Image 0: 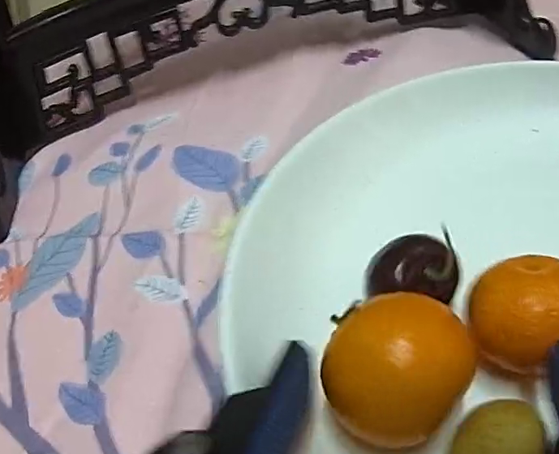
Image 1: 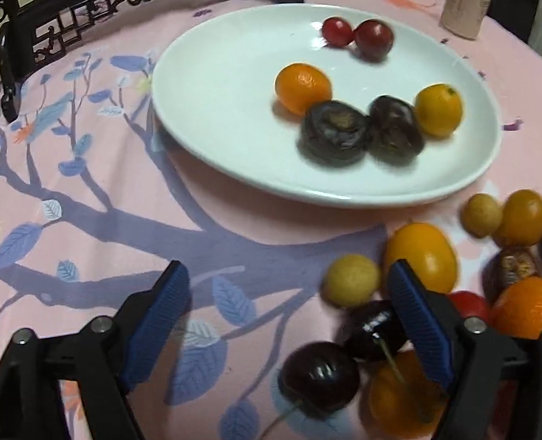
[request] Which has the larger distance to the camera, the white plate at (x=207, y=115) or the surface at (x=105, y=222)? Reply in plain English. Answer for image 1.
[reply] The white plate at (x=207, y=115) is the farther one.
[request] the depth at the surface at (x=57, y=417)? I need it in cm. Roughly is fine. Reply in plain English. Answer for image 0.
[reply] That's 17cm.
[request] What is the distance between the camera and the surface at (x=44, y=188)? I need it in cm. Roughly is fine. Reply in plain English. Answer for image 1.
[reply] The camera is 17cm from the surface at (x=44, y=188).
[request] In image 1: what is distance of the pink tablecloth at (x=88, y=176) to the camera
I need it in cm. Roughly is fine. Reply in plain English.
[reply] 18cm, roughly.
